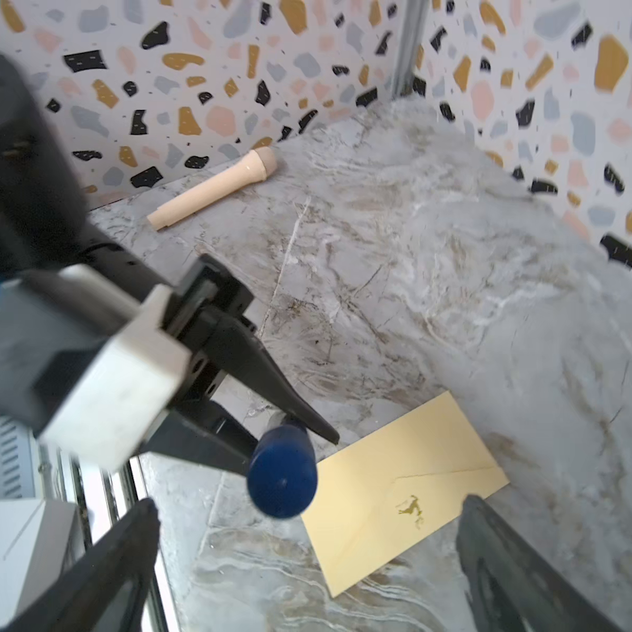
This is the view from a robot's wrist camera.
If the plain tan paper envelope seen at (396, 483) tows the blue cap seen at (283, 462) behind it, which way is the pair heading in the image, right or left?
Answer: right
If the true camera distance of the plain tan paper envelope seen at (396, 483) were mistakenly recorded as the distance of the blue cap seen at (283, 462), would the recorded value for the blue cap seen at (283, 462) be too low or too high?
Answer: too high
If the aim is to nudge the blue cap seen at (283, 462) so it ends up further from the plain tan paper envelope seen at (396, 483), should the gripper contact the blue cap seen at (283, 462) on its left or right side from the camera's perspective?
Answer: right
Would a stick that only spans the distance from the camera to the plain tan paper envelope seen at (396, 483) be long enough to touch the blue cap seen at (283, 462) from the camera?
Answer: yes
